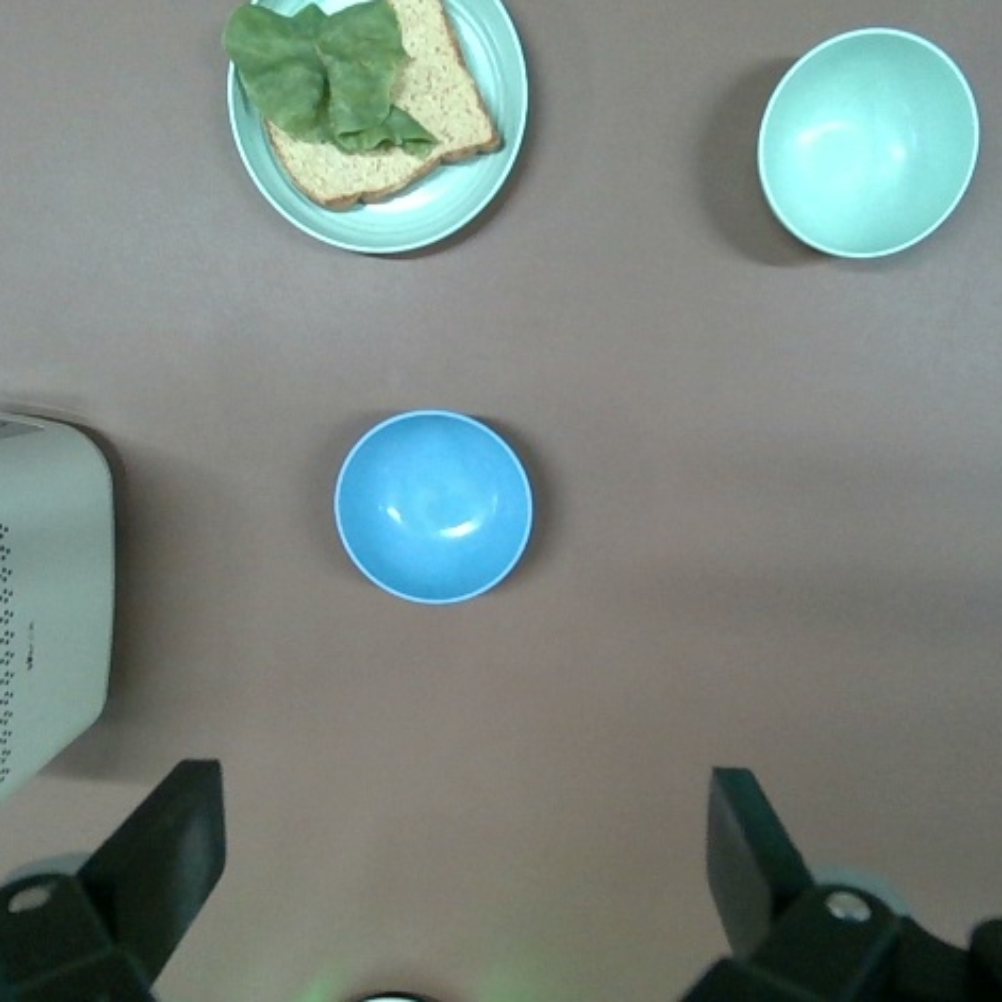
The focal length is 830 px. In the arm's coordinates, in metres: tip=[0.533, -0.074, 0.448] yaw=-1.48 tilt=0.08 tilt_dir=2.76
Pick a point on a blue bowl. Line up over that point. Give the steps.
Blue bowl: pixel (435, 490)
Spot straight below the gripper: (525, 499)
Error right in the picture ≈ -0.066 m
Error up in the picture ≈ 0.002 m
Picture right, in the arm's axes = (cos(yaw), sin(yaw)) = (cos(-1.48), sin(-1.48)) = (0.091, -0.996)
Picture up, in the arm's axes = (-sin(yaw), cos(yaw)) = (0.996, 0.091)
Move = error right × picture right + error up × picture up = -0.066 × (0.091, -0.996) + 0.002 × (0.996, 0.091) = (-0.004, 0.066) m
New position = tip + move = (0.533, -0.074) + (-0.004, 0.066) = (0.529, -0.008) m
Length of the move = √((-0.004)² + 0.066²) = 0.066 m
Already lined up (within 0.02 m)? 0.066 ≥ 0.02, so no
